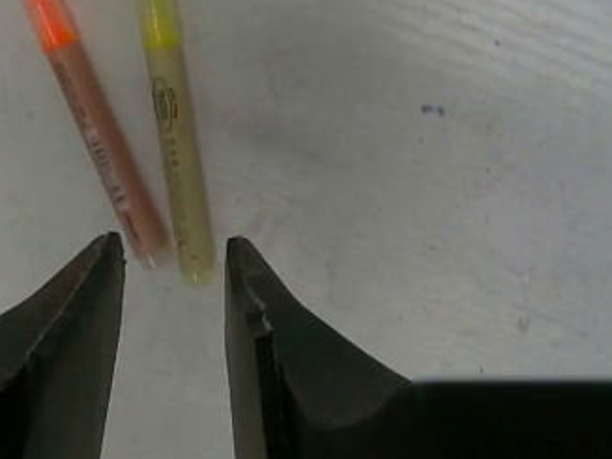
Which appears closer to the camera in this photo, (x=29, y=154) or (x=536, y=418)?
(x=536, y=418)

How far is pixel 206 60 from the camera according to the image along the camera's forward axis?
0.770 ft

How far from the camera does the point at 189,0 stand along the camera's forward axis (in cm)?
22.9

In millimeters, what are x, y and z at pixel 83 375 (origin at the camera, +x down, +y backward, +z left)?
(21, -102, 32)

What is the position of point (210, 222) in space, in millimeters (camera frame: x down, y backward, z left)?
(-3, -251, 33)

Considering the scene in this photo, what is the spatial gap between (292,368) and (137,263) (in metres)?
0.181

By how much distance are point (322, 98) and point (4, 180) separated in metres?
0.116

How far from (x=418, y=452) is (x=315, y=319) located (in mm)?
68

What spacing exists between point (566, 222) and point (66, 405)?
0.193 meters

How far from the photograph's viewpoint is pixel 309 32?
0.231 meters

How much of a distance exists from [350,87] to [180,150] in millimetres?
60

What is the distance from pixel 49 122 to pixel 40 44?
27 mm

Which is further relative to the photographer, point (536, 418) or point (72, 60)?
point (72, 60)

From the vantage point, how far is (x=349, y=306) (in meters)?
0.258

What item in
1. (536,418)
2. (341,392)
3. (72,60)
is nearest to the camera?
(536,418)

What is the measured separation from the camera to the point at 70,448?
0.094 metres

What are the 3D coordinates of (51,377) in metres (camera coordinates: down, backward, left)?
(0.017, -0.081, 0.029)

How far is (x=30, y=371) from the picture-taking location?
0.261 feet

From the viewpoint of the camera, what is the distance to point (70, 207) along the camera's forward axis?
0.827 feet

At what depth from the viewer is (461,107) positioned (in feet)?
0.774

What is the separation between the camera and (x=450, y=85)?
23.4 centimetres

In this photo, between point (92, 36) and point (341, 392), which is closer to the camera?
point (341, 392)

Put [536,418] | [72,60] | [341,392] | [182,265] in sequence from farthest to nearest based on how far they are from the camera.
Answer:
1. [182,265]
2. [72,60]
3. [341,392]
4. [536,418]
